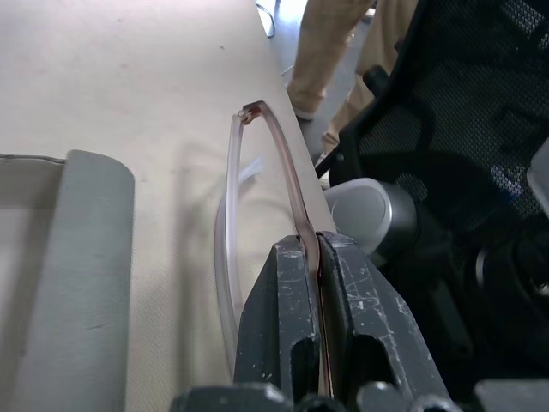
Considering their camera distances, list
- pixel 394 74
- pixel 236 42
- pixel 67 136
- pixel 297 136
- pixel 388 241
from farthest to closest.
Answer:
pixel 394 74
pixel 388 241
pixel 236 42
pixel 297 136
pixel 67 136

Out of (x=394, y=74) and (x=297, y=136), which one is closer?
(x=297, y=136)

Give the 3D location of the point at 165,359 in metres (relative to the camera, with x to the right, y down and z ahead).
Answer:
(-0.032, 0.045, 0.100)

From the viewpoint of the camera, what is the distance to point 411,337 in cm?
6.0

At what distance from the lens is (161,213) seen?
12.5 centimetres

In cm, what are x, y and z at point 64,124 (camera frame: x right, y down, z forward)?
(-8.5, -3.3, 13.6)

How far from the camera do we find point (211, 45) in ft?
0.629

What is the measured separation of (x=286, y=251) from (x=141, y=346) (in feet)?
0.181

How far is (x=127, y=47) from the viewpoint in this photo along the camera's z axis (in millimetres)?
172

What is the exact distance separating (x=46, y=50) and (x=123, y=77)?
35 millimetres

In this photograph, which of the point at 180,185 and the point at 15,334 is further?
the point at 180,185

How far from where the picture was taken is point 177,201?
0.130 meters

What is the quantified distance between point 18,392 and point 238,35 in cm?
20.1

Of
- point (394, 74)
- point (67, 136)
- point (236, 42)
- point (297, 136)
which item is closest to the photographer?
point (67, 136)

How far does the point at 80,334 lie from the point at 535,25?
43.8cm

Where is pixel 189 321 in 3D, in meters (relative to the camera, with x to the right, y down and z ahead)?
(-0.027, 0.036, 0.108)

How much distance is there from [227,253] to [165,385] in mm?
47

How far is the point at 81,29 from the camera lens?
169mm

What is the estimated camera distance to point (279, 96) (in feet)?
0.597

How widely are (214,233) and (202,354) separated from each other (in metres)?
0.043

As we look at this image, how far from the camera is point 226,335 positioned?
0.359ft

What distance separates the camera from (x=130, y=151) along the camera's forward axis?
138mm

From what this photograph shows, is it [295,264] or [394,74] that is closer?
[295,264]
